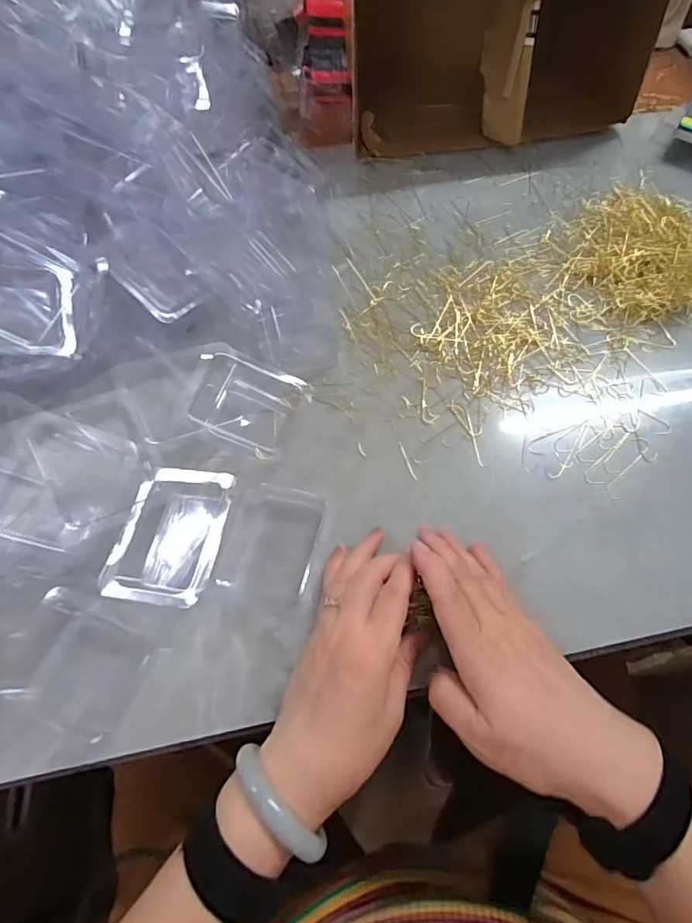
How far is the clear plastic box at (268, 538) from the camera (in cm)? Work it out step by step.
Endpoints: (282, 490), (255, 598)
True size ≈ 8.2 cm
Apparent size = √((282 − 255)² + (598 − 490)²) = 111 px
Focal length ≈ 500 px
Depth = focal length × true size ÷ apparent size = 500 × 8.2 ÷ 111 = 36.9 cm
